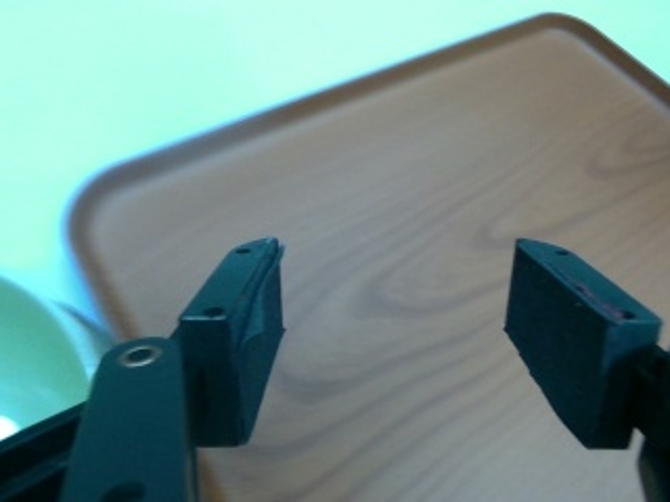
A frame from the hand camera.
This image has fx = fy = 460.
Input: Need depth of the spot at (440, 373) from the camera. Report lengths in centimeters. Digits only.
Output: 19.7
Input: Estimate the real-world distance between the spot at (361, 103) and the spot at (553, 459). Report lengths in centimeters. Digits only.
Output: 21.2
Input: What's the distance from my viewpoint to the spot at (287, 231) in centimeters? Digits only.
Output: 22.3
